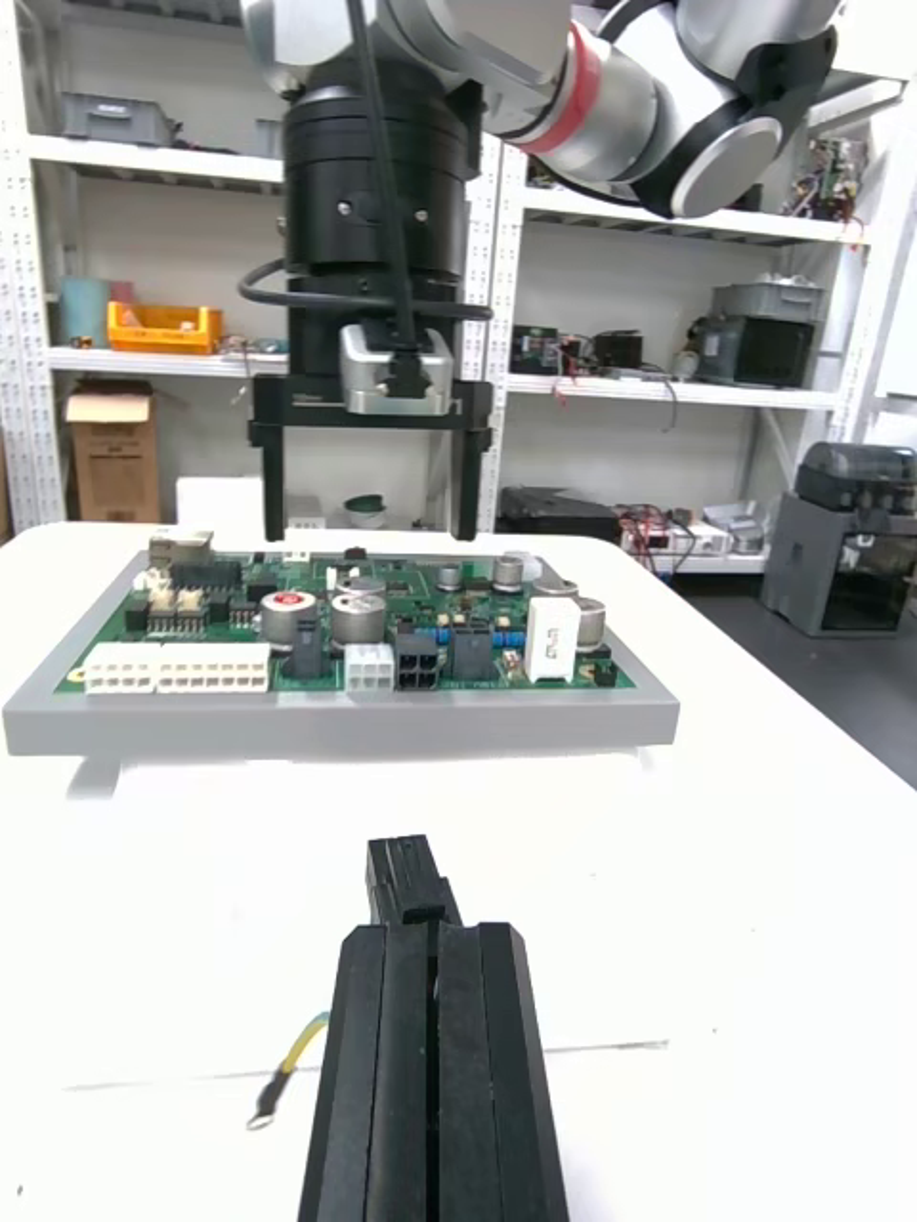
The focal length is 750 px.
If you're looking at the white block @ (x=553, y=634) in the image and want to look at the white connector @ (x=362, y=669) next, which way do you shift your gaze, left or right?
A: right B: left
Answer: B
A vertical partition drawn in the image halfway between the white block @ (x=553, y=634) and the white connector splits the picture in two. Which part holds the white connector: right or left?
A: left B: right
Answer: A
